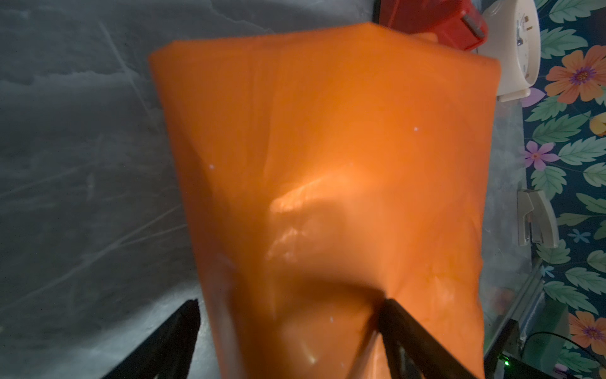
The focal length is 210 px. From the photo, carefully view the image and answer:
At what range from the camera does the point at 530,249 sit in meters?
0.436

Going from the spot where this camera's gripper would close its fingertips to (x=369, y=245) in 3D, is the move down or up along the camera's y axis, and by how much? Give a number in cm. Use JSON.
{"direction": "up", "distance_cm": 3.2}

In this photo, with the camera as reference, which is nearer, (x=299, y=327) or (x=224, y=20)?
(x=299, y=327)

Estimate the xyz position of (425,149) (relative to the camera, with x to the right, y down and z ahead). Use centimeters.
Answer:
(5.5, -1.7, 8.7)

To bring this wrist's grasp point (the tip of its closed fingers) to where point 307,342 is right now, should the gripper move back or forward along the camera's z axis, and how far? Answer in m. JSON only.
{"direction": "back", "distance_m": 0.023}

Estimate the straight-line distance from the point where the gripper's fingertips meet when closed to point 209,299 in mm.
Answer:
39

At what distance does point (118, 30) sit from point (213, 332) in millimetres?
139

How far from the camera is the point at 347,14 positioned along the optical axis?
154 millimetres

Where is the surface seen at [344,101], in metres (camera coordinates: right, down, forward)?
(0.016, -0.026, 0.065)

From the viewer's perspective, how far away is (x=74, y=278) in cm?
8.9

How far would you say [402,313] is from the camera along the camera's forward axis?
0.262ft

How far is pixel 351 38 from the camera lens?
69mm

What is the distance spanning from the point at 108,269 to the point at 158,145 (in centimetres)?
5.6

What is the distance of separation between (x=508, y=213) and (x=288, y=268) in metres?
0.482

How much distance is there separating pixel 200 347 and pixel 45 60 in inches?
4.71

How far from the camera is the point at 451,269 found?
0.347 ft

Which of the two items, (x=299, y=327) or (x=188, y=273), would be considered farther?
(x=188, y=273)

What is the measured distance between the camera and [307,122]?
0.061 m

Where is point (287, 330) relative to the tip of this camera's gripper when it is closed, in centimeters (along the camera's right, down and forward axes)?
(-0.1, -0.9, -2.6)

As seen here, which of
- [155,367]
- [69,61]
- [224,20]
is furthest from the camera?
[224,20]

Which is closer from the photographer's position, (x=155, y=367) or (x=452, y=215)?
(x=155, y=367)

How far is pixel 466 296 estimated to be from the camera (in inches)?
4.38

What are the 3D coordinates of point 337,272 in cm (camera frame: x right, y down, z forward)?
(1.6, 2.6, 7.4)

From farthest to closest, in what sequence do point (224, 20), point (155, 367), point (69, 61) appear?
point (224, 20) > point (69, 61) > point (155, 367)

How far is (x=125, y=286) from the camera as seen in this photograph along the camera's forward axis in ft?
0.320

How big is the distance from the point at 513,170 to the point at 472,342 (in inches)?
16.13

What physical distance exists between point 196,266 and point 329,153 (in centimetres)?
9.1
